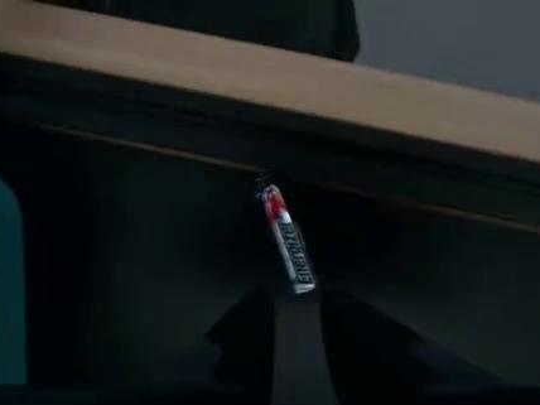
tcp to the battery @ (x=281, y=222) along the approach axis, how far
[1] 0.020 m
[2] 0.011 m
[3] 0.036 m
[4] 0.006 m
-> [3] 0.036 m
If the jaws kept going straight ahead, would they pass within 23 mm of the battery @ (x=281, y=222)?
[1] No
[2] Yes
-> [2] Yes
